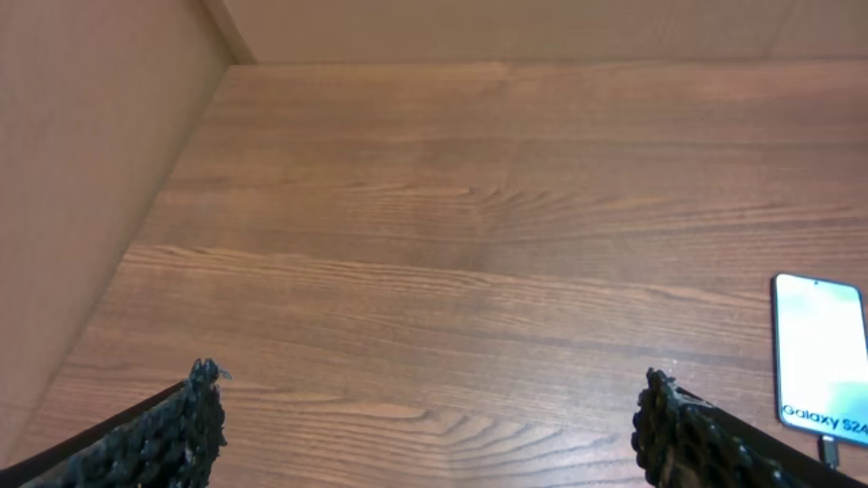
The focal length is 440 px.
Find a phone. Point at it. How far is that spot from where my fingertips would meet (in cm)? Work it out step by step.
Where the fingertips would meet: at (431, 401), depth ≈ 9.5 cm
Phone: at (821, 346), depth ≈ 43.0 cm
Ahead = object depth - fingertip depth = 43.0 - 9.5 = 33.5 cm
Right of the fingertips ≈ 38.1 cm
Down from the fingertips ≈ 6.6 cm
Distance = √(ahead² + right² + down²) = √(33.5² + 38.1² + 6.6²) = 51.2 cm
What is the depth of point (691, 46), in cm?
63.5
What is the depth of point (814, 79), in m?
0.60
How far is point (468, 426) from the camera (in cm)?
44.1
